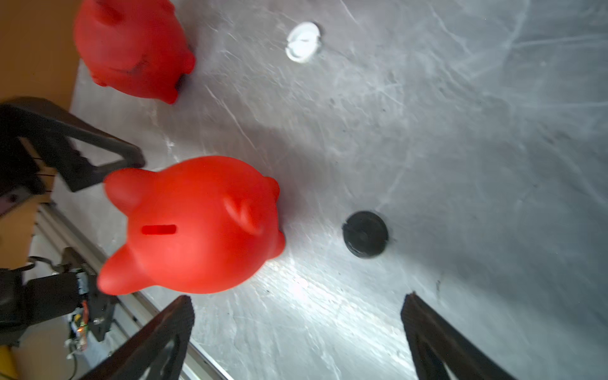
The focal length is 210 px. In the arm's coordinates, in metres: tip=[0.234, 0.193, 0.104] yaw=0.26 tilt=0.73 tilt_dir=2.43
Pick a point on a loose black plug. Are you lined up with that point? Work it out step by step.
Loose black plug: pixel (365, 234)
Spot straight below the gripper: (350, 264)
Error right in the picture ~ 0.015 m
Error up in the picture ~ 0.024 m
Picture right, in the arm's axes = (cos(yaw), sin(yaw)) = (cos(0.26), sin(0.26)) = (0.966, 0.257)
Picture up, in the arm's axes = (-sin(yaw), cos(yaw)) = (-0.257, 0.966)
Move = error right * picture right + error up * picture up = 0.015 * (0.966, 0.257) + 0.024 * (-0.257, 0.966) = (0.008, 0.027) m
Goal = tip + move = (0.234, 0.193) + (0.008, 0.027) = (0.242, 0.220) m
Distance to move = sqrt(0.008**2 + 0.027**2) = 0.028 m
Lined up (within 0.02 m)? 0.028 >= 0.02, so no
